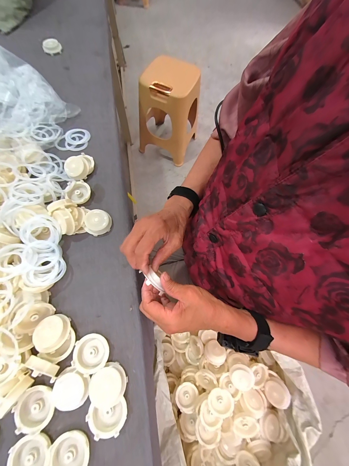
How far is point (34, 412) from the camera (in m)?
0.278
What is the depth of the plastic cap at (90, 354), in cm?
31.5
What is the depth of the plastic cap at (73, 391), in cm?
29.5
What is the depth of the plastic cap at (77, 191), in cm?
42.5
